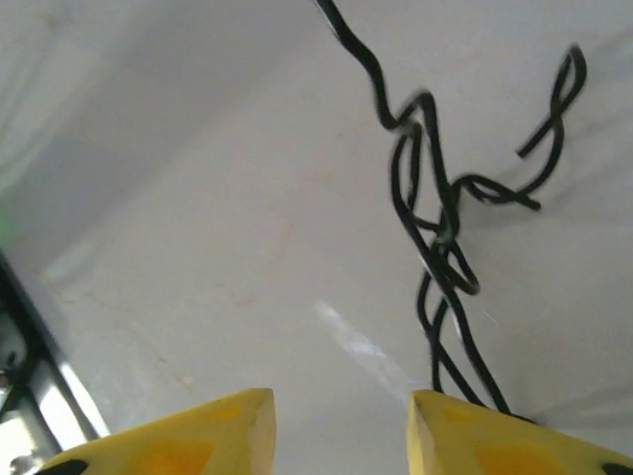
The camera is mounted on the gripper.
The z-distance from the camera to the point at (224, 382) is 20 centimeters.
